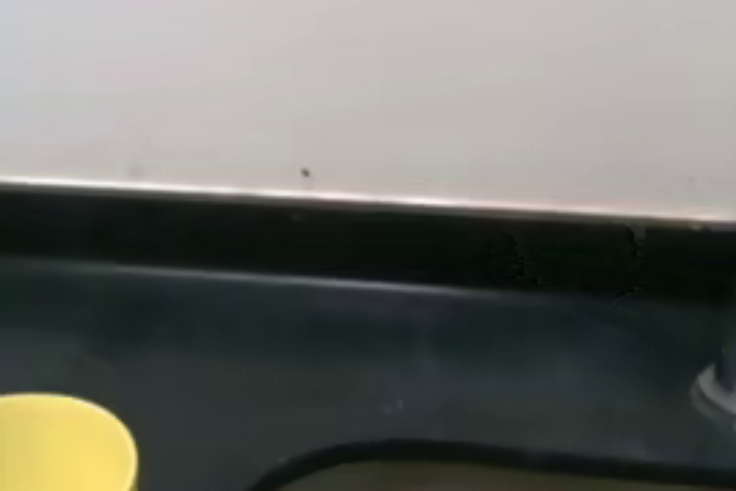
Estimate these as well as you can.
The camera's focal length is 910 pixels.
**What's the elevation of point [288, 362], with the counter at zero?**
0.0 in

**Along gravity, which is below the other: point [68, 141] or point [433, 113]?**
point [68, 141]

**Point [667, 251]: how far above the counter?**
1.1 in

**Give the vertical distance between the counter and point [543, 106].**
3.7 in

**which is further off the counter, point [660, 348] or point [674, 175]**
point [674, 175]

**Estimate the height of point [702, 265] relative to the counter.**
0.8 in

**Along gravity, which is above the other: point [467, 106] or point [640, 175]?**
point [467, 106]

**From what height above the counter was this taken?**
9.4 in

